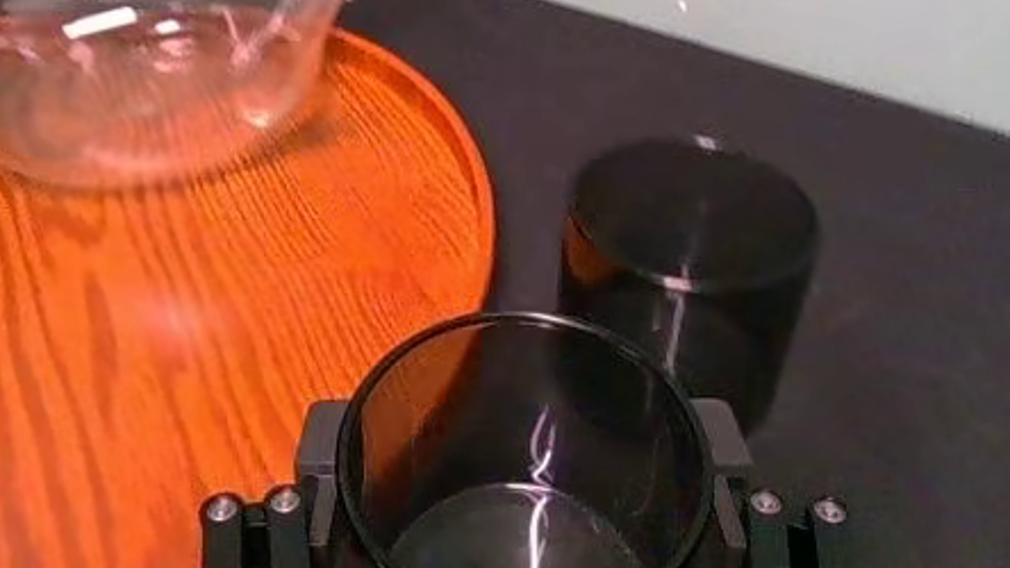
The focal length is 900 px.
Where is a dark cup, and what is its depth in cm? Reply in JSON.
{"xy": [692, 239], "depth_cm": 26.2}
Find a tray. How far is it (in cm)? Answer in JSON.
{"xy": [10, 387], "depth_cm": 24.7}
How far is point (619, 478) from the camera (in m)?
0.19
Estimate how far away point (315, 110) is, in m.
0.37
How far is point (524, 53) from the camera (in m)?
0.42
